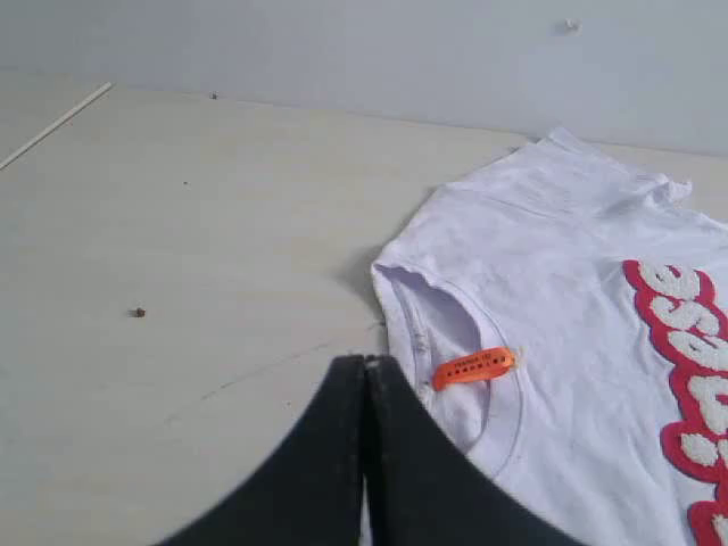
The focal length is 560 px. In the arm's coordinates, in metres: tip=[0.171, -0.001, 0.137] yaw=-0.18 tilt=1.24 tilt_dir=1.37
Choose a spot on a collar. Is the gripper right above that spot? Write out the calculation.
Collar: at (423, 298)
Where the gripper would land: below the image
Gap right in the image ≈ 0.057 m
Gap up in the image ≈ 0.216 m
Image right, in the arm's axes = (cos(yaw), sin(yaw)) = (cos(-0.18), sin(-0.18)) = (0.984, -0.179)
Image up, in the arm's axes = (-sin(yaw), cos(yaw)) = (0.179, 0.984)
Move = gap right × image right + gap up × image up = 0.057 × (0.984, -0.179) + 0.216 × (0.179, 0.984) = (0.095, 0.202) m
Target = tip + move = (0.171, -0.001) + (0.095, 0.202) = (0.266, 0.201) m
Distance to move = √(0.095² + 0.202²) = 0.223 m
Lined up (within 0.02 m)? 0.223 ≥ 0.02, so no
